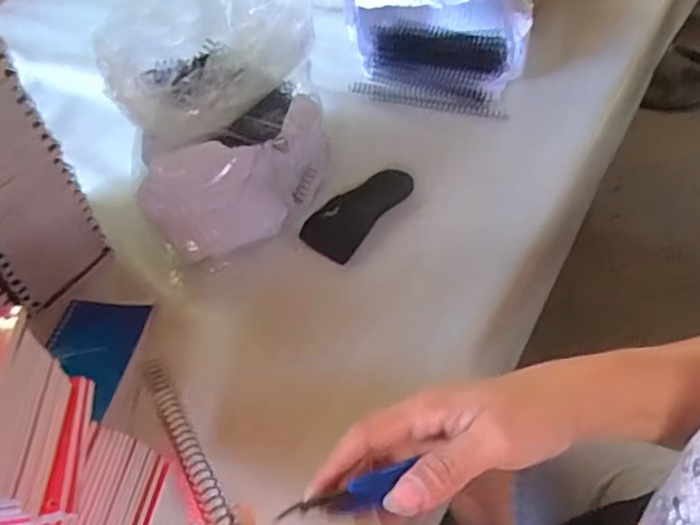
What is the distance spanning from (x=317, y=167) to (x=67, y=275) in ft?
0.80

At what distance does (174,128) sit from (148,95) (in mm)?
31

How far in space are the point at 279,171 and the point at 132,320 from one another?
0.18m

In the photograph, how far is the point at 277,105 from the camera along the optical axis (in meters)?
0.50

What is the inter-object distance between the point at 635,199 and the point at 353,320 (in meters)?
1.36

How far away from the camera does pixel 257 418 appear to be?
0.43m

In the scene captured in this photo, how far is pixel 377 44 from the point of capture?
2.323ft

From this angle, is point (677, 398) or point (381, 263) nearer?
point (677, 398)

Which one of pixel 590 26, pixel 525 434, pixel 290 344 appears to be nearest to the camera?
pixel 525 434

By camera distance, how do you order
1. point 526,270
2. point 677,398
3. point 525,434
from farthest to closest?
point 526,270 > point 677,398 > point 525,434

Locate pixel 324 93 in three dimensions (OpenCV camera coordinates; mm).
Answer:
(-30, -194, 684)

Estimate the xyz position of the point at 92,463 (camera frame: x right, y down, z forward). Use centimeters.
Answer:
(-16.4, 12.9, 37.0)

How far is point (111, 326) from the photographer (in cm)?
49.0

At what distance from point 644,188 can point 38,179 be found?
5.072 feet

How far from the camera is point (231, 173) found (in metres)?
0.49

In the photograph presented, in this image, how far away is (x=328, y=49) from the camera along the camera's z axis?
2.387 ft

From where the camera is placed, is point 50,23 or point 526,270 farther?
point 50,23

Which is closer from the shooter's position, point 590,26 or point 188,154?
point 188,154

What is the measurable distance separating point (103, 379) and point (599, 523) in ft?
1.37

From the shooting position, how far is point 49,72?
0.77 meters

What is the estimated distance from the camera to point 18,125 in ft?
1.39

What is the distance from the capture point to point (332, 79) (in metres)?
0.69

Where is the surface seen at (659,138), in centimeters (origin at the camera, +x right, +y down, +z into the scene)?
(89.7, -35.7, 172.5)
